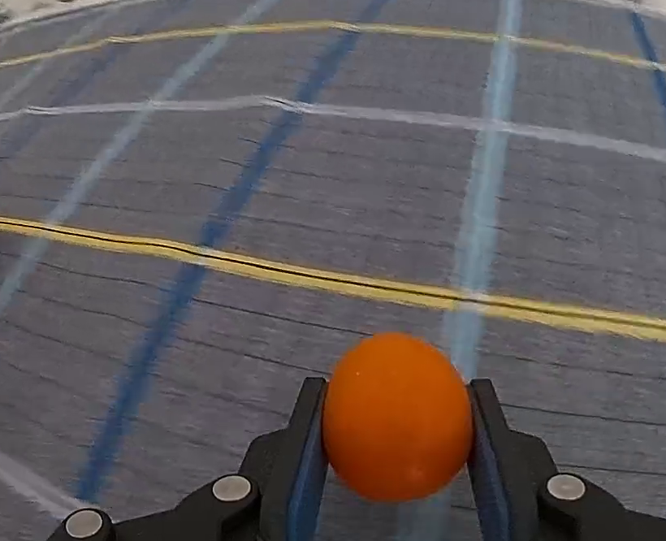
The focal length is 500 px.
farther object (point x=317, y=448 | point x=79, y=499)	Point x=79, y=499.
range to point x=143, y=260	0.203 m.
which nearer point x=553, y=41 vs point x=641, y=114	Point x=641, y=114.
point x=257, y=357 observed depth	0.165 m.
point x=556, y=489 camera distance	0.071 m.
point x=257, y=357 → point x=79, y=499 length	0.081 m.
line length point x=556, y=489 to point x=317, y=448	0.048 m.
